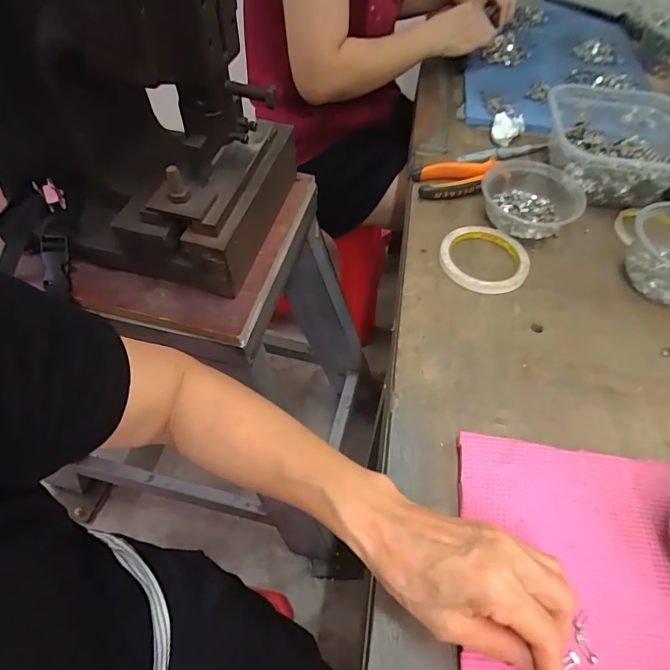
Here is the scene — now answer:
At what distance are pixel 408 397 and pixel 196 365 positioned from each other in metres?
0.18

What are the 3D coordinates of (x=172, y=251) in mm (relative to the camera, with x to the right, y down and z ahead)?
(-171, -88, 474)

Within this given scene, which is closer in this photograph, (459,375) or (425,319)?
(459,375)

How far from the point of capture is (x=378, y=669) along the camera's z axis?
281mm

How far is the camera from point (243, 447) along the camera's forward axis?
1.073ft

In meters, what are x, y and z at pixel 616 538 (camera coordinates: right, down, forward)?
(0.209, 0.151, 0.326)

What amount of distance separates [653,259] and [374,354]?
2.773 ft

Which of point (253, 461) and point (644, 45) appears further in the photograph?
point (644, 45)

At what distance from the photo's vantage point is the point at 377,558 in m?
0.27

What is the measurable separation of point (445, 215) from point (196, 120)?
298 millimetres

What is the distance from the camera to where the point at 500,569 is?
24.1 cm

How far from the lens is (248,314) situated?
498 millimetres

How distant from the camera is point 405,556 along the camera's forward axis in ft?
0.85

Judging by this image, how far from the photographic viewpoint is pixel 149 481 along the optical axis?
0.88 meters

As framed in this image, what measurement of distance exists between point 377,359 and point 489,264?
0.80 m

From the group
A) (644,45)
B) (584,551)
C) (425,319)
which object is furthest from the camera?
(644,45)

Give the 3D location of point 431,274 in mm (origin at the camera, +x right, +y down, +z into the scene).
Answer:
(106, -65, 490)

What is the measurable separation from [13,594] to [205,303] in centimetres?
32.9

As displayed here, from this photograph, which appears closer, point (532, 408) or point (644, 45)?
point (532, 408)

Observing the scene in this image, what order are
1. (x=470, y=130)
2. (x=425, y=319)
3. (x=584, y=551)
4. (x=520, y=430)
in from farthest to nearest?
(x=470, y=130) → (x=425, y=319) → (x=520, y=430) → (x=584, y=551)

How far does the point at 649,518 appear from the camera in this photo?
33.3cm

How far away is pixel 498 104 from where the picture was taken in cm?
67.6

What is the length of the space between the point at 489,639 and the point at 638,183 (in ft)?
1.71
